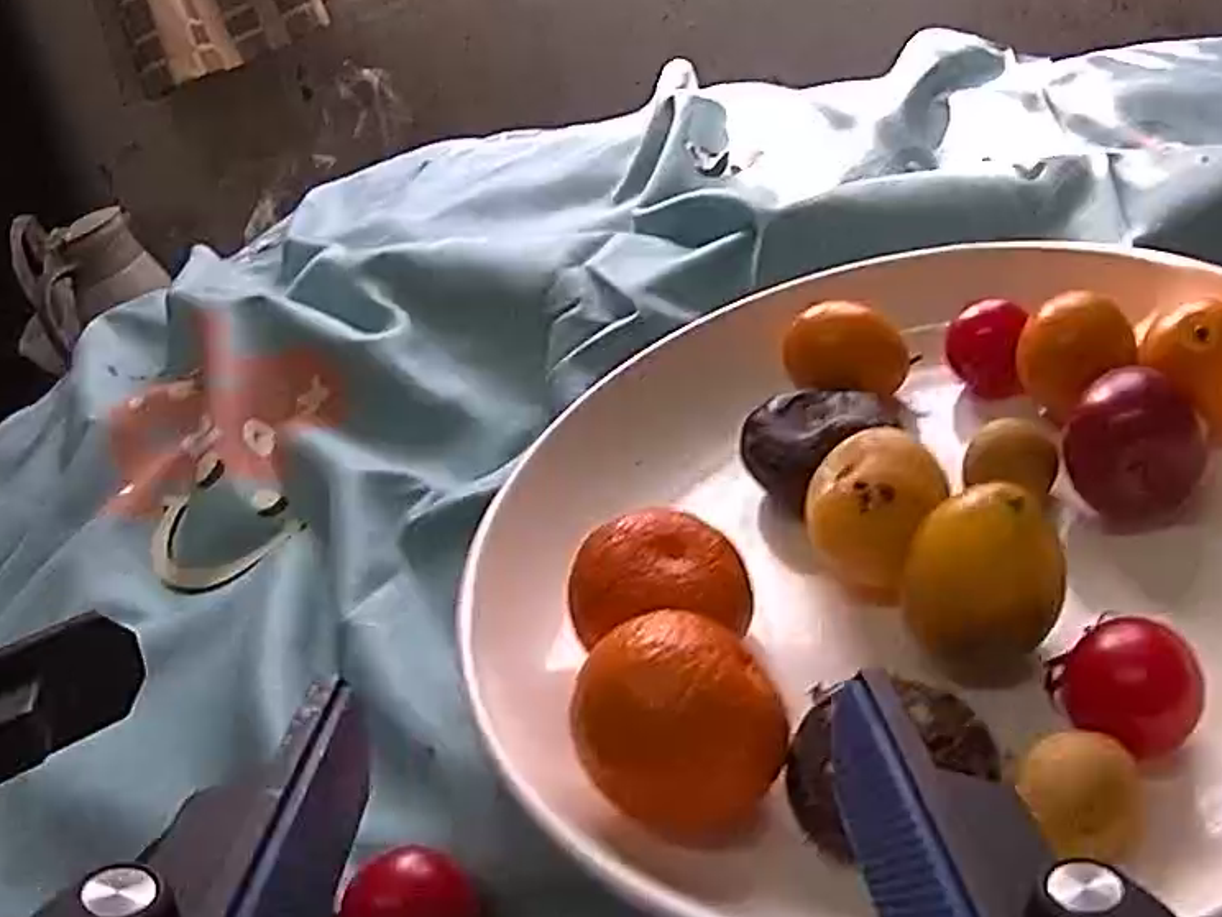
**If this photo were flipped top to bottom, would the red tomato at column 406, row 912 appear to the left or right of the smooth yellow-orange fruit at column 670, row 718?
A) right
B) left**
B) left

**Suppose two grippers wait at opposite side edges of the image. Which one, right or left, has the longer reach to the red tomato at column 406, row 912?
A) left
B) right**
B) right

